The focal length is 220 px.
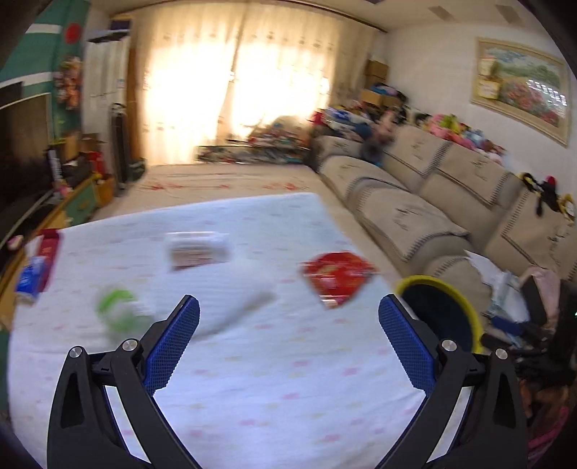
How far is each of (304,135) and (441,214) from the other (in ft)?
6.394

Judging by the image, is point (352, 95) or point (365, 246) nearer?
point (365, 246)

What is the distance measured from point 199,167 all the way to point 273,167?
793mm

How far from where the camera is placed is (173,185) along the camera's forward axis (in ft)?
5.607

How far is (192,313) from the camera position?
9.9cm

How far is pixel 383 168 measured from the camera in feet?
6.433

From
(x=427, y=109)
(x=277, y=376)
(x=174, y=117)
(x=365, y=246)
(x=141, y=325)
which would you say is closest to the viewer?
(x=141, y=325)

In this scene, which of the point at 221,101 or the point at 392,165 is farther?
the point at 221,101

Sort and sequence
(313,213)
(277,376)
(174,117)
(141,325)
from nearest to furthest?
(141,325) < (277,376) < (313,213) < (174,117)

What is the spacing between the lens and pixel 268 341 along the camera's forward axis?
0.214 metres

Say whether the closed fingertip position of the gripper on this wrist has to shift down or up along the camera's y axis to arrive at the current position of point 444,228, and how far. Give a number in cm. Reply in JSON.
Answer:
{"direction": "up", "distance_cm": 8.7}

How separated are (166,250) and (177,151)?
100.84 inches

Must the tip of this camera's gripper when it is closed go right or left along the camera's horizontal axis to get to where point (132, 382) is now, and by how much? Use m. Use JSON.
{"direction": "left", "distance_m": 0.046}

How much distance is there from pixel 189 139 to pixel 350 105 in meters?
2.051

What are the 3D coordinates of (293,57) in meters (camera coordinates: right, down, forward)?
(0.076, -2.119, 1.984)

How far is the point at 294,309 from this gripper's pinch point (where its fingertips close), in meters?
0.133

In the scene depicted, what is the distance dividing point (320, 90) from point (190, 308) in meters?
2.935

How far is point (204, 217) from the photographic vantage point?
35.6 centimetres

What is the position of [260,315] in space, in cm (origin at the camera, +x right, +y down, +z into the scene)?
(-3.0, 8.8, 24.0)

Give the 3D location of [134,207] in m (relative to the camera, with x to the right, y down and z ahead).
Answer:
(-1.116, -0.217, 1.336)

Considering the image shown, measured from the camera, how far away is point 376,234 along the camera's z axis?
1.299 meters

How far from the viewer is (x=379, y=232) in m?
1.264

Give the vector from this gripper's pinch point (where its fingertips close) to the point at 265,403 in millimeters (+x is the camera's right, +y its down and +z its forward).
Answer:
(-19, 115, 28)

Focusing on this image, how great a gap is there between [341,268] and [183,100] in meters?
2.677

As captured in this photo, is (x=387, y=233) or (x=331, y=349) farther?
(x=387, y=233)

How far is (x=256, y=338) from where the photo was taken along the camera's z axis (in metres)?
0.215

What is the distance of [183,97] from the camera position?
1.983m
